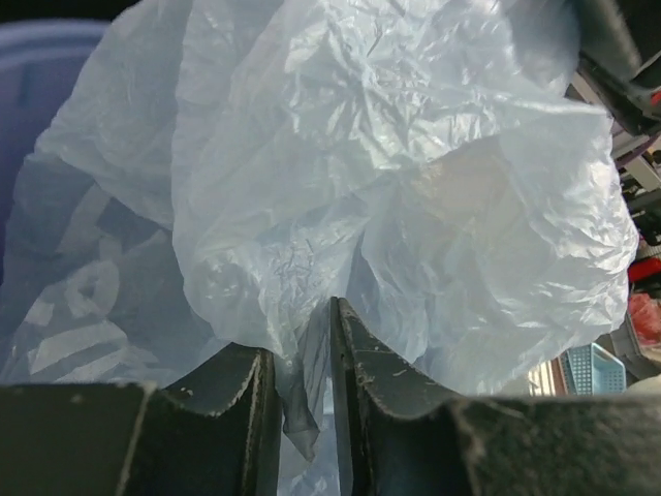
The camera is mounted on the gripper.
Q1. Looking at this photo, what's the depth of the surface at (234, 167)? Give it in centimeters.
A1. Around 11.2 cm.

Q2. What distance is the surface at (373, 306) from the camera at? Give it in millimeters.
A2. Around 140 mm.

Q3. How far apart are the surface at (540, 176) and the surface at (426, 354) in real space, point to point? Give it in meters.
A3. Around 0.068 m.

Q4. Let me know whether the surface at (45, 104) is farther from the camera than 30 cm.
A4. No.

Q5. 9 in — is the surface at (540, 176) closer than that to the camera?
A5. Yes.

